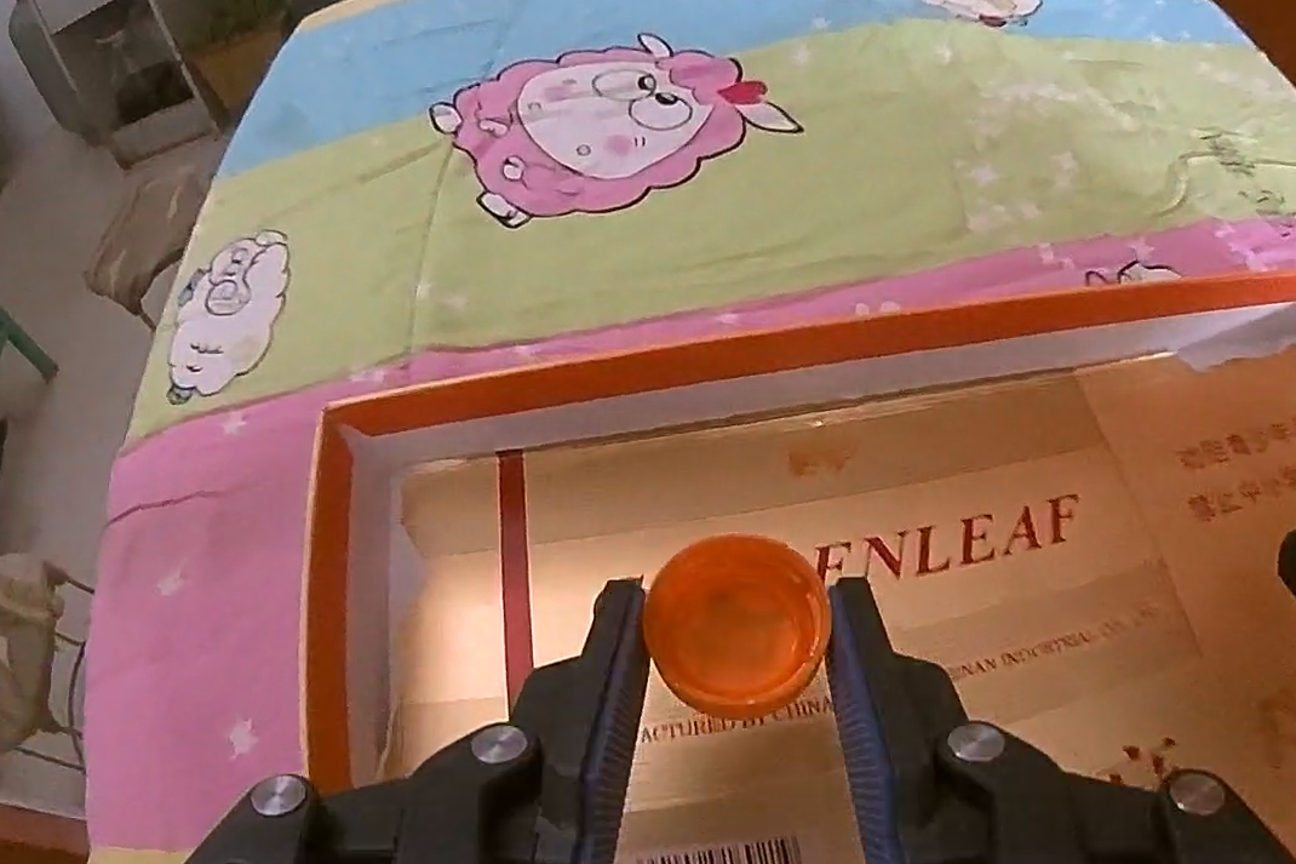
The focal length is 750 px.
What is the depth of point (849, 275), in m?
0.211
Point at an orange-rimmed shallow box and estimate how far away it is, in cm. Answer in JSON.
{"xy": [1066, 490], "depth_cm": 17.0}
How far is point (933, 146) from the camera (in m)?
0.243
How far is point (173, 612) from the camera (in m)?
0.153
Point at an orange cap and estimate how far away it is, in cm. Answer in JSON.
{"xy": [737, 610], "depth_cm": 12.0}
